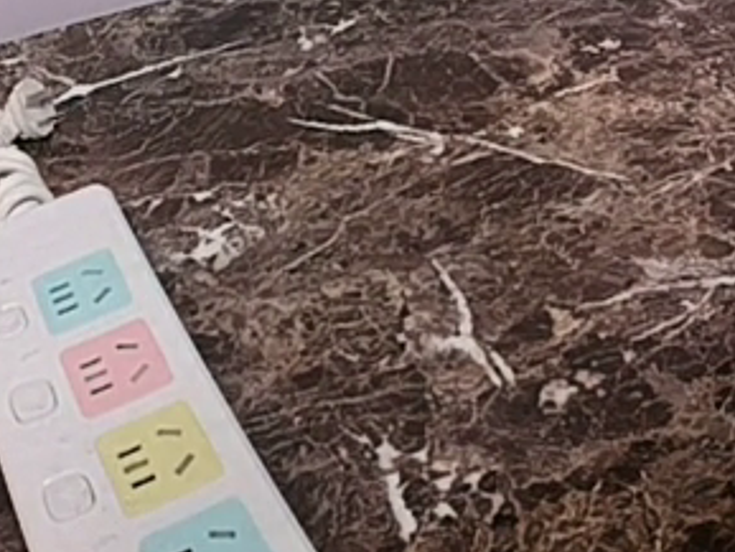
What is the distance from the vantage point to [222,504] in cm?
25.4

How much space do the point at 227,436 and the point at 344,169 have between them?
17.4 cm

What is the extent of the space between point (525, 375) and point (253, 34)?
28.8 cm

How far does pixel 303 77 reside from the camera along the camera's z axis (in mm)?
467

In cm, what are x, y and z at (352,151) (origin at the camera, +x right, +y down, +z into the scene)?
(-0.7, -6.0, 42.0)

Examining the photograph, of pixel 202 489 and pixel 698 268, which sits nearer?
pixel 202 489

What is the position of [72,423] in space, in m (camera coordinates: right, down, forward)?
(-0.097, 0.049, 0.276)

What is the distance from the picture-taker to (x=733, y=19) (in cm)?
50.7

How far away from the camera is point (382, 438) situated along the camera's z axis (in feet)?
1.002

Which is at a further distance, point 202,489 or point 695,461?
point 695,461

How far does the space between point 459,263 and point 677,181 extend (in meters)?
0.120

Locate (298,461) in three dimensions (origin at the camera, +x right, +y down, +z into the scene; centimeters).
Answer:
(-2.4, 6.5, 30.0)

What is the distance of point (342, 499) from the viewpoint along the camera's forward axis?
11.35 inches

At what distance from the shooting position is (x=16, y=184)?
0.364 metres

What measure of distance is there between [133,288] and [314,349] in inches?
2.85

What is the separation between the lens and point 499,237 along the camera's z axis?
37.4 centimetres

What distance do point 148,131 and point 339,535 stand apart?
0.817 ft

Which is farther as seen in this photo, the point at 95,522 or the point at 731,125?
the point at 731,125

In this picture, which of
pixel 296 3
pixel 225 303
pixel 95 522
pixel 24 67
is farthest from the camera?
pixel 296 3

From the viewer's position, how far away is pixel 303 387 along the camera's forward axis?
32.2 centimetres

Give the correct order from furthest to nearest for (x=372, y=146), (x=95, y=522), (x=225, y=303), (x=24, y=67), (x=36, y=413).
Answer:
(x=24, y=67), (x=372, y=146), (x=225, y=303), (x=36, y=413), (x=95, y=522)

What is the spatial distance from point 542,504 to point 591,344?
0.244ft

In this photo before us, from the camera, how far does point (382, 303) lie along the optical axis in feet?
1.148
